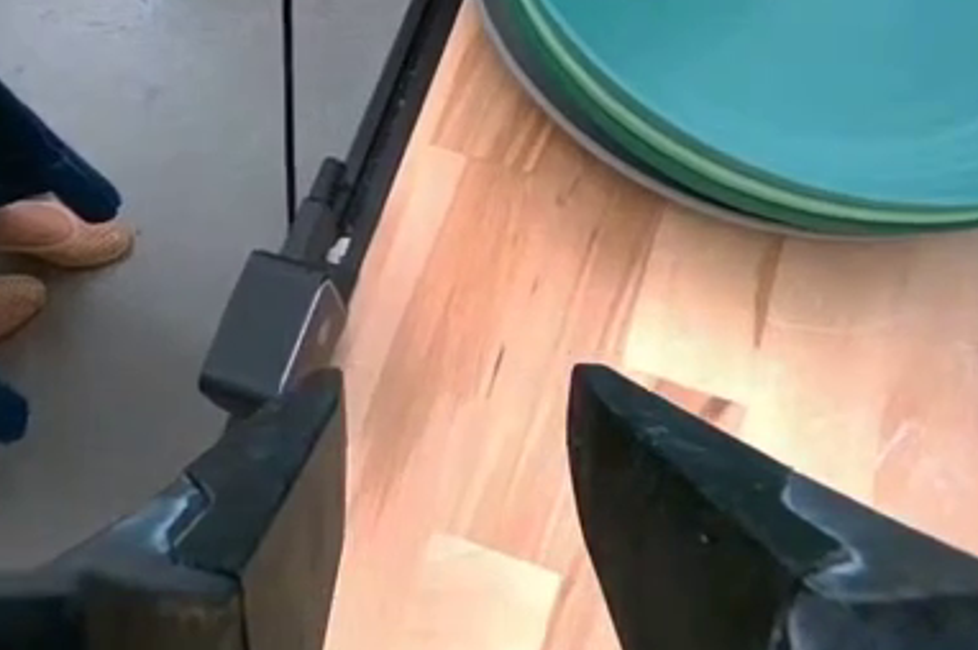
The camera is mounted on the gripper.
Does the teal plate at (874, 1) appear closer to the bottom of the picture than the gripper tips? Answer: No.
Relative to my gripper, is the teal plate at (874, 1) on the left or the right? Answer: Right, I think.
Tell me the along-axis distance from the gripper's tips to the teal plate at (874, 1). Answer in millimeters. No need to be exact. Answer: Approximately 218 millimeters.
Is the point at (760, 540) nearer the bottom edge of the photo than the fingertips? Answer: Yes.
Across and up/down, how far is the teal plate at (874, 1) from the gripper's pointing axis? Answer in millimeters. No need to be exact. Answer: Go 168 millimeters to the right and 45 millimeters up.
